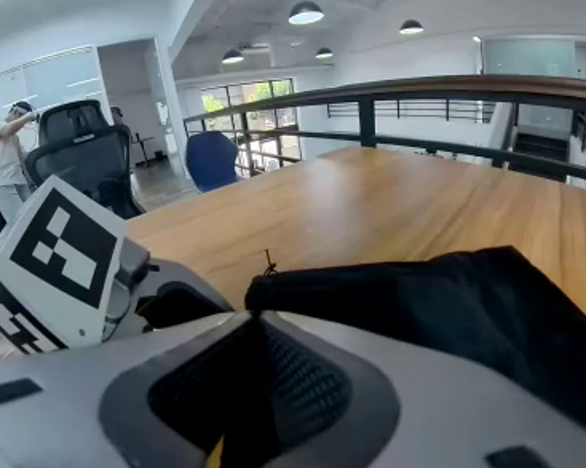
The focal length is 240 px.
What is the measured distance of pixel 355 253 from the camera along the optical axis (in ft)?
1.150

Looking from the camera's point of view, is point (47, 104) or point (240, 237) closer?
point (240, 237)

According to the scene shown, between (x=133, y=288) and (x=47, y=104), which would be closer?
(x=133, y=288)

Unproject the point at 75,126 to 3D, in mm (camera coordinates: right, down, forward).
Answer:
(-911, -423, 707)

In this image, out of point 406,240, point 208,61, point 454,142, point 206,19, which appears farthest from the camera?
point 208,61

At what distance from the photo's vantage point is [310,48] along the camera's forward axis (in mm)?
5665

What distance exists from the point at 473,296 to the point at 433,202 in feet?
0.857

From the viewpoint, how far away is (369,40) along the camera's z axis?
198.27 inches

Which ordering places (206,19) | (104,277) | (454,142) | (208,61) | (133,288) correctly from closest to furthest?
(104,277) → (133,288) → (454,142) → (206,19) → (208,61)

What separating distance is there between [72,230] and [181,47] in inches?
157.32

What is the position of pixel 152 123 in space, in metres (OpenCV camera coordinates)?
(-3.171, -2.442, 4.511)

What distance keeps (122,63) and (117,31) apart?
188.7 centimetres

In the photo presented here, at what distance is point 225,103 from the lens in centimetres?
549.8

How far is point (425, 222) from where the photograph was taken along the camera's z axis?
391mm

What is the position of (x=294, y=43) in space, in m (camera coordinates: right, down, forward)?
(0.190, -5.134, 5.368)

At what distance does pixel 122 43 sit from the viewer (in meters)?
2.239

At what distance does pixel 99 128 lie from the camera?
0.814m

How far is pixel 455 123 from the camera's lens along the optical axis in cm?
497.4

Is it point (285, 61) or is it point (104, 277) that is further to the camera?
point (285, 61)

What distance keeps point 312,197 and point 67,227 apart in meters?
0.475

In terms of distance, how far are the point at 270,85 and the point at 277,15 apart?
6.399 feet

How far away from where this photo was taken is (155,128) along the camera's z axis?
15.142ft

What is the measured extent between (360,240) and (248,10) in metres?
5.880
